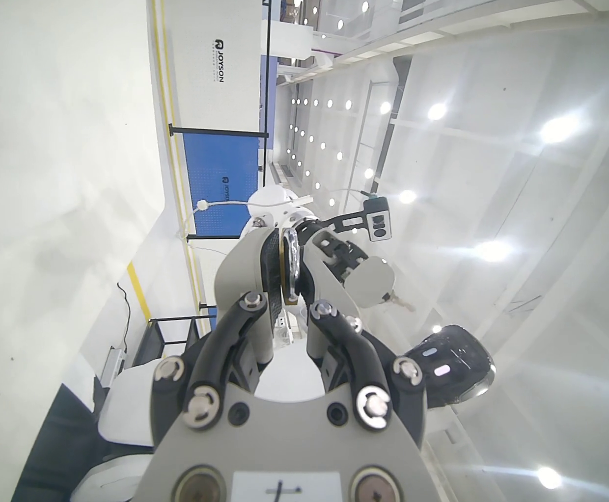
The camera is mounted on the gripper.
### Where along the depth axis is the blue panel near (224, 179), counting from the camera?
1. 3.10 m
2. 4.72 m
1. 3.10 m

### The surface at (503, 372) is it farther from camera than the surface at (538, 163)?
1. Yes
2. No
1. Yes

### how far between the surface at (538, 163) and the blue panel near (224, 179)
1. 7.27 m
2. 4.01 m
2. 4.01 m

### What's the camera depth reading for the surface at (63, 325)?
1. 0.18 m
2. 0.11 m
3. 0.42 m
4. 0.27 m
4. 0.27 m

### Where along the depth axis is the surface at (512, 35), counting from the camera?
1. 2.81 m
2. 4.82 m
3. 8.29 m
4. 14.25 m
1. 2.81 m

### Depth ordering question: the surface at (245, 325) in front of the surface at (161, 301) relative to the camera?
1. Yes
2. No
1. Yes

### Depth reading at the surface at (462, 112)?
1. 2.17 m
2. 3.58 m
2. 3.58 m

